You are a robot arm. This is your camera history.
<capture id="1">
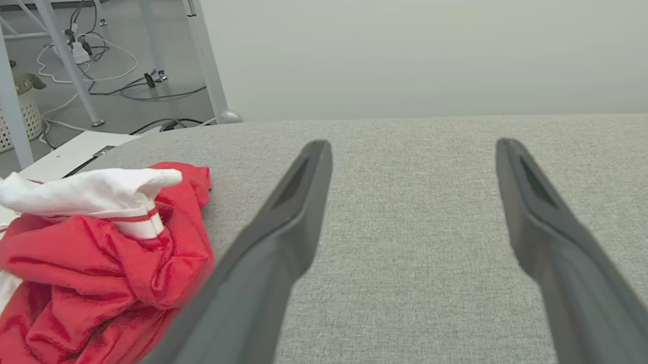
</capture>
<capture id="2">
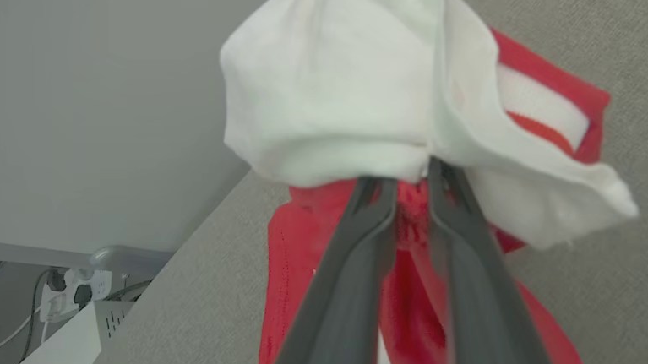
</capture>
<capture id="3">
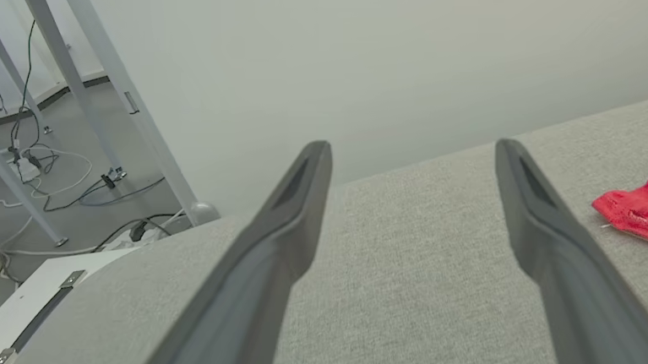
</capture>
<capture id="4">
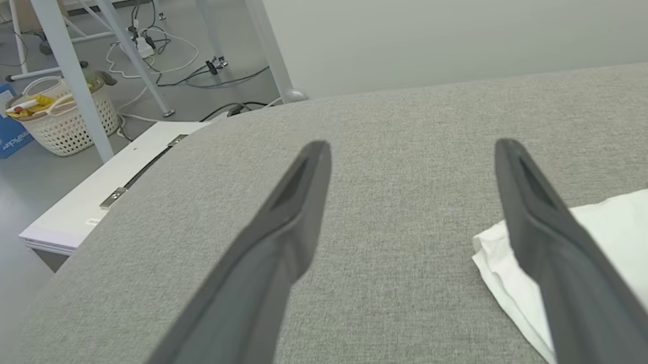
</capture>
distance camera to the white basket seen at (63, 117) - 49.4 inches
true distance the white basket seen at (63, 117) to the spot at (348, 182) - 47.8 inches
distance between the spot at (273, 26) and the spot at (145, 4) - 92.1 inches
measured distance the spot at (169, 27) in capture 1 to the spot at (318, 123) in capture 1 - 82.3 inches
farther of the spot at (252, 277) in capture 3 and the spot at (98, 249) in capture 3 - The spot at (98, 249) in capture 3
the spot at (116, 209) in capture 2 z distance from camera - 23.9 inches
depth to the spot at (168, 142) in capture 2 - 22.4 inches
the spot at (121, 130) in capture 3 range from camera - 82.1 inches
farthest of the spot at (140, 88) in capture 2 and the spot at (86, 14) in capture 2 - The spot at (140, 88) in capture 2
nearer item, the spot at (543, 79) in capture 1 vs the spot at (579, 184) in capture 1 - The spot at (579, 184) in capture 1
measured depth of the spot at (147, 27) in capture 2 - 17.7 inches
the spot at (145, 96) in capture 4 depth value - 61.4 inches
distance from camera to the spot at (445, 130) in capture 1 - 17.0 inches
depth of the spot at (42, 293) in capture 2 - 44.0 inches
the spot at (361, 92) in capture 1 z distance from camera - 28.1 inches
